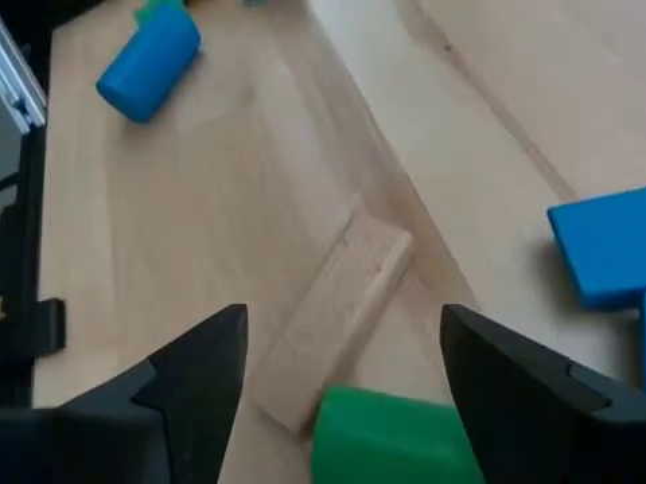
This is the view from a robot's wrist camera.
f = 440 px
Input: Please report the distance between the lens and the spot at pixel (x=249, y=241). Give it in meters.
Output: Approximately 0.182 meters.
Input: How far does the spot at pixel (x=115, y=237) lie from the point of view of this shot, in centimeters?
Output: 20.7 centimeters, roughly.
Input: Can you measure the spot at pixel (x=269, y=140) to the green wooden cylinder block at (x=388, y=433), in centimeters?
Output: Straight line: 14.0 centimeters.
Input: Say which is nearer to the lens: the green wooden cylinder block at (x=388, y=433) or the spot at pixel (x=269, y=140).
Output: The green wooden cylinder block at (x=388, y=433) is closer to the camera.
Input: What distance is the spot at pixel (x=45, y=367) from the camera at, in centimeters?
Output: That's 18.4 centimeters.
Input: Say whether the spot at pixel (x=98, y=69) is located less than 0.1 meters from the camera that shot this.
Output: no
